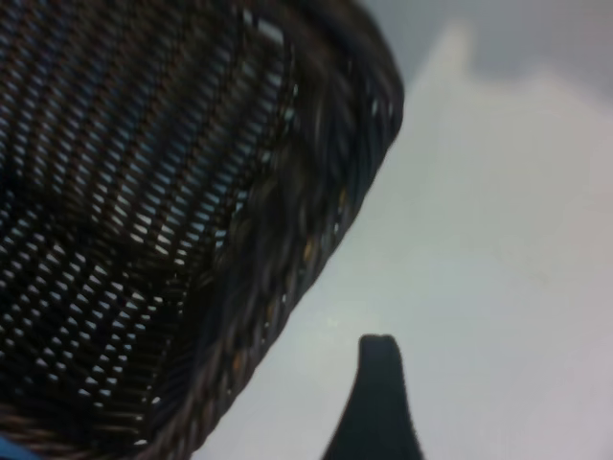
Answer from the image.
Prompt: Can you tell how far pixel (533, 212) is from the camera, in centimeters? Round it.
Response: Around 27 cm

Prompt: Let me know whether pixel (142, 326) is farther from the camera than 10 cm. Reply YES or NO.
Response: YES

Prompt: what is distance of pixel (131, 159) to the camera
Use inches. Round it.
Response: Around 11 in

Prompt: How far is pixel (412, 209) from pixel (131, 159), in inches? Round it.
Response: Around 6 in

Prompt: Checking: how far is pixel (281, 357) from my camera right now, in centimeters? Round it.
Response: Around 30 cm

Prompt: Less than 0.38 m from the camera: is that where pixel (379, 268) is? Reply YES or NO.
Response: YES

